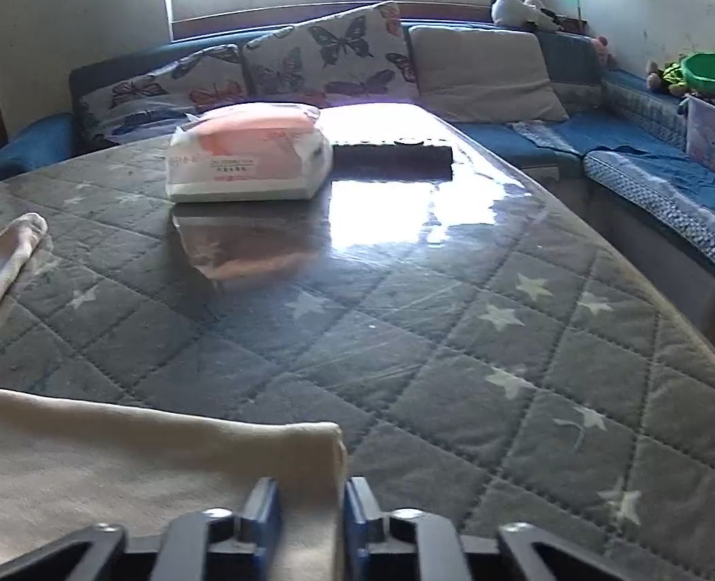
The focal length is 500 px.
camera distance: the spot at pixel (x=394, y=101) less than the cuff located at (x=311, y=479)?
no
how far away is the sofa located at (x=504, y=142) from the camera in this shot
1.615 m
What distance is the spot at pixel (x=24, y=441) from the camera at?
0.179 m
